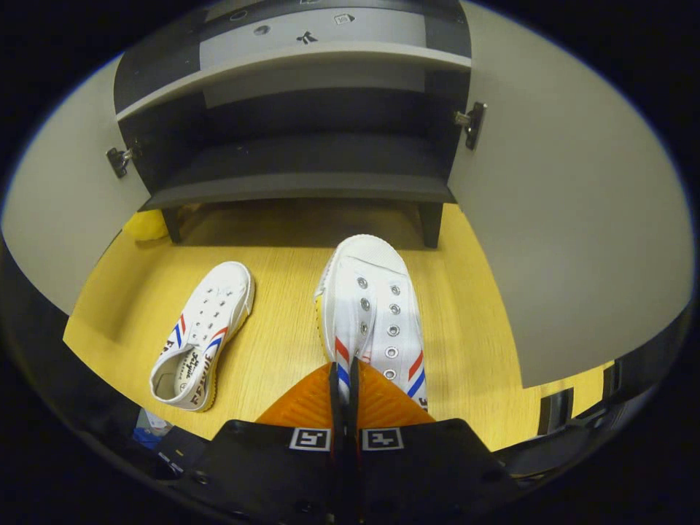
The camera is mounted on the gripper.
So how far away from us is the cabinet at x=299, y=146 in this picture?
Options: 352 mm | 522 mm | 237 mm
352 mm
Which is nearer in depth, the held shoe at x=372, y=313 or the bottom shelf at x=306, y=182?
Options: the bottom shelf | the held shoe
the held shoe
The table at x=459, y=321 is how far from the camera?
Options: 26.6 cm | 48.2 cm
26.6 cm
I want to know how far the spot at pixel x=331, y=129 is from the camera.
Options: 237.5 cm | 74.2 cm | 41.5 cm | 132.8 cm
41.5 cm
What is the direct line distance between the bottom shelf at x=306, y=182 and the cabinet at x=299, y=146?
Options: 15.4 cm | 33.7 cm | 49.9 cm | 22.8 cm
15.4 cm
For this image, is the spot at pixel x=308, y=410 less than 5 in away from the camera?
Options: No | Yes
Yes
